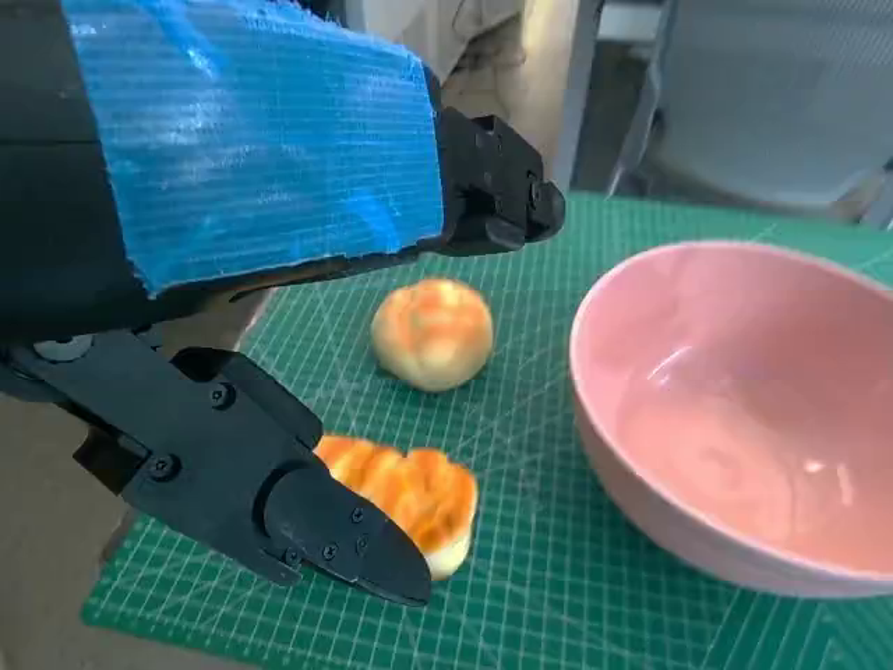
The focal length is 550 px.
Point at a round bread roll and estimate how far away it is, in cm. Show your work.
Pixel: (433, 324)
Edge pixels: (371, 335), (493, 335)
Apparent span = 493 - 371 = 122 px
Real span ≈ 7.7 cm
Distance = focal length * real span / apparent span = 550 * 7.7 / 122 = 34.7 cm
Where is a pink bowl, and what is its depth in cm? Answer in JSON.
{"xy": [733, 362], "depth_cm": 34.4}
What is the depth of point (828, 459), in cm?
30.0
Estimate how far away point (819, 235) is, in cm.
48.1
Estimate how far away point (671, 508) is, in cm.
20.9
